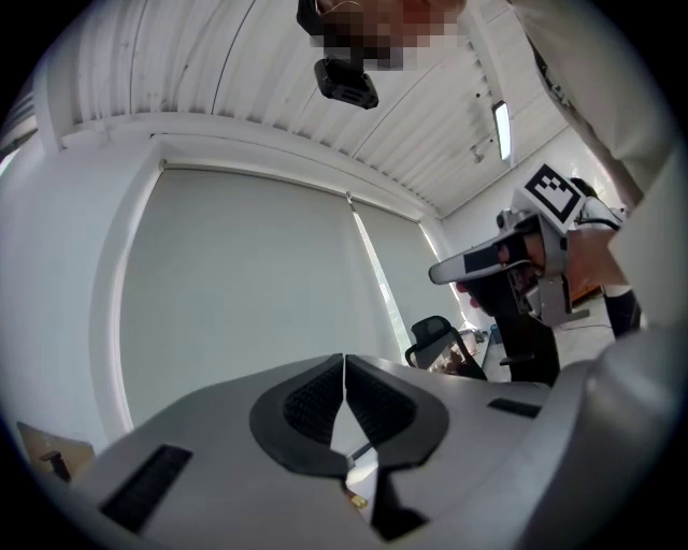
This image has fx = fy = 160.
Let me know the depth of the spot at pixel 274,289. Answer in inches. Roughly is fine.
36
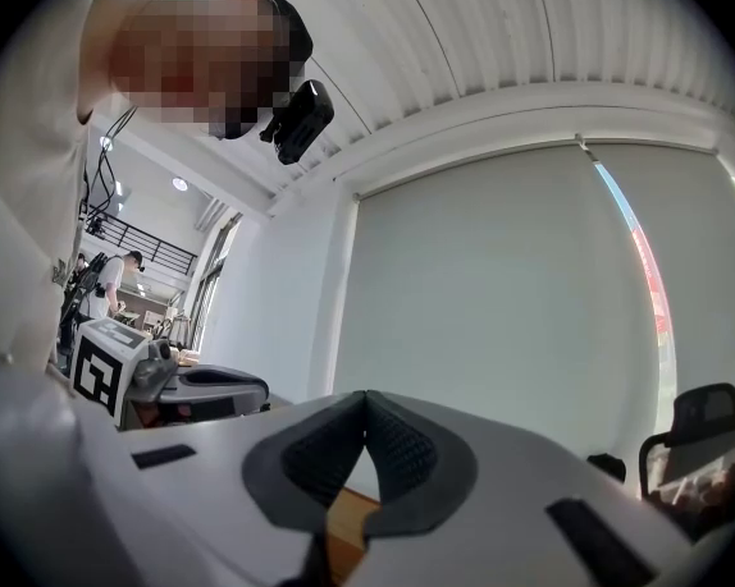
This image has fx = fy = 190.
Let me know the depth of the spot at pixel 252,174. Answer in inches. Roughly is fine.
72
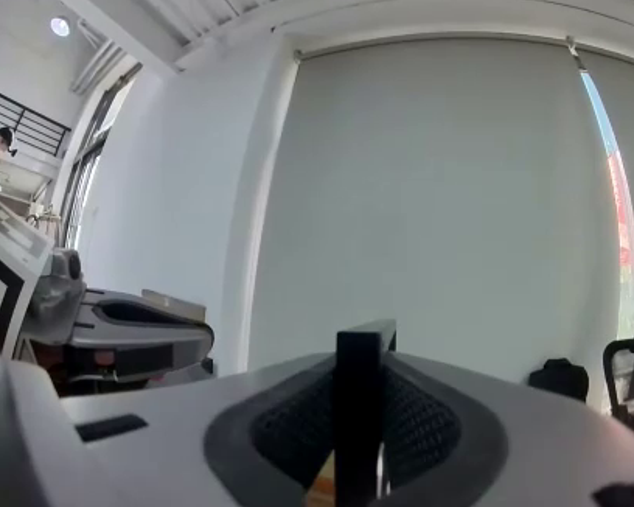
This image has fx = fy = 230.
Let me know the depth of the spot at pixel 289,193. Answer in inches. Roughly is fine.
48
